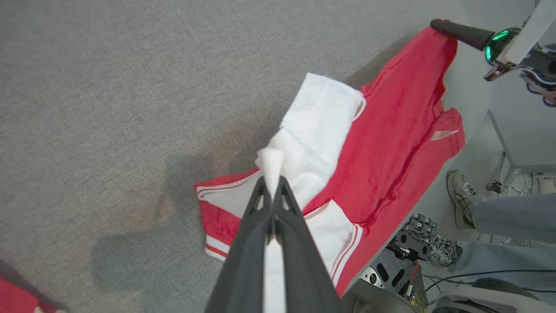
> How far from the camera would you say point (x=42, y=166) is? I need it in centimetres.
15.3cm
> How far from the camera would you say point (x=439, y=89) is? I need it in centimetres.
33.7cm
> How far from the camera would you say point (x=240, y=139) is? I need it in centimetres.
22.4cm
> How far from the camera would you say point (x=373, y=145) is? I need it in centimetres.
28.2cm
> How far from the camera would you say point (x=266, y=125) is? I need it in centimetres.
23.9cm
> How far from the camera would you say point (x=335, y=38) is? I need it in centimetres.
30.9cm
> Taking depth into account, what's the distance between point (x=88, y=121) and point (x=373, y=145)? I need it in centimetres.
30.5cm
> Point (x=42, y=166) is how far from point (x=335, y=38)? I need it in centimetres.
36.1cm
